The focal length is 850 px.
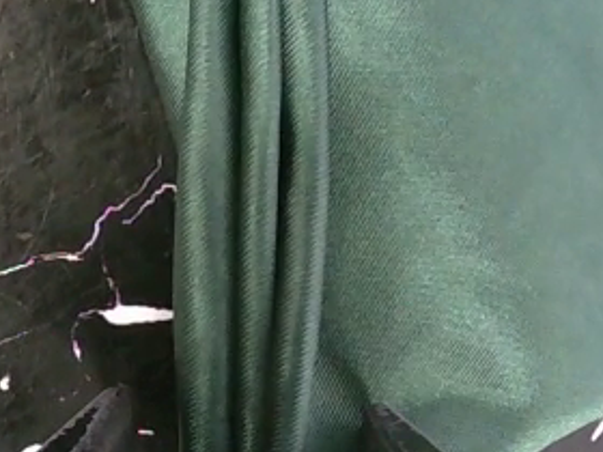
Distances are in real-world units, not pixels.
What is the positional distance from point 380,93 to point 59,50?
5.7 centimetres

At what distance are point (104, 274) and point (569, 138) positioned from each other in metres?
0.096

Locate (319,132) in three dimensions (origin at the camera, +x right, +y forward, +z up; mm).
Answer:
(3, 145, 16)

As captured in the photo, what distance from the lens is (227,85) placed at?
14.2 cm

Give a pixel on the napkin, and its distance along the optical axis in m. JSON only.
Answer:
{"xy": [522, 108], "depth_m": 0.170}

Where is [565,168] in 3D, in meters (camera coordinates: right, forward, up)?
(0.053, 0.174, 0.011)

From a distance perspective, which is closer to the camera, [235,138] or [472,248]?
[235,138]

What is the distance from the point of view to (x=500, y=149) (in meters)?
0.168

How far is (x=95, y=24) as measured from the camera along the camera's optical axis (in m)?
0.147

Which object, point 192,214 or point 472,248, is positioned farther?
point 472,248

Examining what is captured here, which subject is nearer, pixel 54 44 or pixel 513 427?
pixel 54 44

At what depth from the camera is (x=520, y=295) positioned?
169 mm

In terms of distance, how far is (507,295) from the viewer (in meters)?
0.167

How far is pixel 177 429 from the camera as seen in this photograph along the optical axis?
0.159 meters

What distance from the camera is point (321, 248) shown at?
14.6cm

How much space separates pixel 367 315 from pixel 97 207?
5.3 centimetres

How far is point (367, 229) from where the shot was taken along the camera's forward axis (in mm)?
156

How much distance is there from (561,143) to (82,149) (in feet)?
0.306
